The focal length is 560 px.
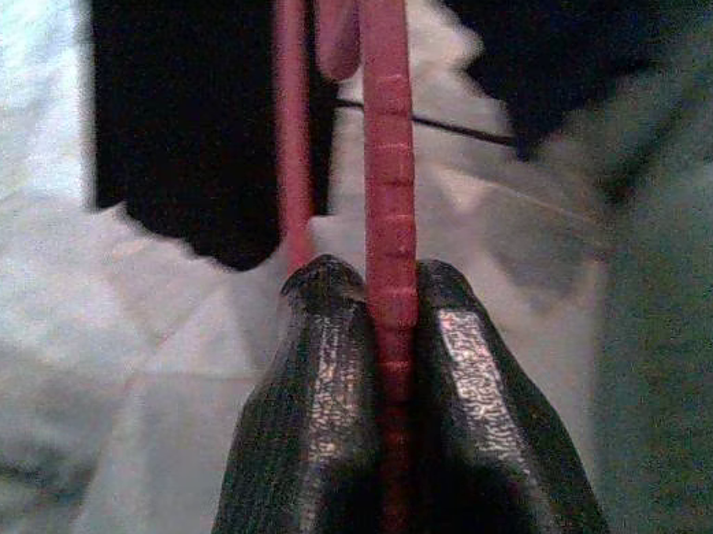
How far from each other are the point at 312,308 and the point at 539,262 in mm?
950

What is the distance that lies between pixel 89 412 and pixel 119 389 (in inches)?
1.93

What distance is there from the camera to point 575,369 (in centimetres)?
86.8

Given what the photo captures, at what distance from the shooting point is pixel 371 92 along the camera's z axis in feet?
0.252

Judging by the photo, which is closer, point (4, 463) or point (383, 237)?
point (383, 237)

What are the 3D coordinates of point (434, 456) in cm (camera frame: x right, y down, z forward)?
(0.9, 2.1, 6.4)

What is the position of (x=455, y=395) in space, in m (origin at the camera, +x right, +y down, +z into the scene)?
(0.011, 0.014, 0.064)

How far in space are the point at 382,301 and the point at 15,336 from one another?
90.3 centimetres

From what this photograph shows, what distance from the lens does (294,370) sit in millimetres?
65

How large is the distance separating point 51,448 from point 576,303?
81.8cm

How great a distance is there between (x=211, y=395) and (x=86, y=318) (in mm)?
229

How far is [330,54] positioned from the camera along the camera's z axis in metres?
0.116

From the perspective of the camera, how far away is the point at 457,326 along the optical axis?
0.071 m

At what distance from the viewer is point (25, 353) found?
0.802m

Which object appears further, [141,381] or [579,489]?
[141,381]

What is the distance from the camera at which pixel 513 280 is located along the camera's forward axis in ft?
3.101

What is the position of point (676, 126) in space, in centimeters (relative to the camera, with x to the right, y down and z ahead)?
(47.0, -20.7, 83.3)

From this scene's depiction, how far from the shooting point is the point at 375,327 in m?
0.073

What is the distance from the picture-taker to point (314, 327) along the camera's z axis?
0.069m

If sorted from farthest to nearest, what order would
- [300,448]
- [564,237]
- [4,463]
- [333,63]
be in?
[564,237] > [4,463] > [333,63] > [300,448]

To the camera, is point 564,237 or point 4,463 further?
point 564,237

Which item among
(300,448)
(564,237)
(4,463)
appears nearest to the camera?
(300,448)

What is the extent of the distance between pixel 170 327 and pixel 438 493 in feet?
2.740
